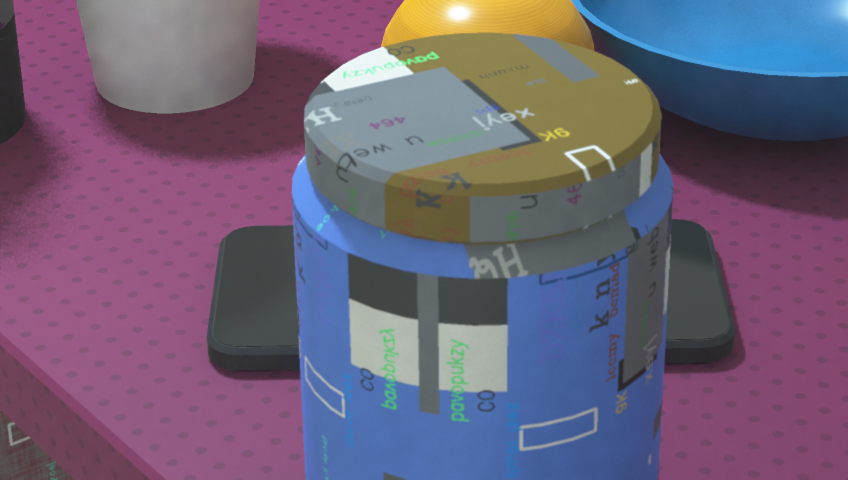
Need to know if the surface at (675, 232) is further from the camera than the jar at pixel (482, 264).
Yes.
Can you tell how far the surface at (214, 328) is from the camera? I need it in mm. Digits only.
620
how far away is the jar at pixel (482, 264) from the surface at (452, 352)
I need it in mm. Digits only.
22
In this picture, how far from the camera is the surface at (630, 427)? I need it in mm. Digits only.
502
ok so the surface at (255, 186) and the surface at (584, 171), which one is further away from the camera in this shot
surface at (255, 186)
What's the range from the camera to the surface at (452, 352)? I need it in mm. Digits only.
474
What distance separates the surface at (584, 171) from the surface at (630, 427)? I need it in mm. Digits only.
71
What's the range from the camera to the surface at (163, 447)? I need it in mm. Digits only.
583
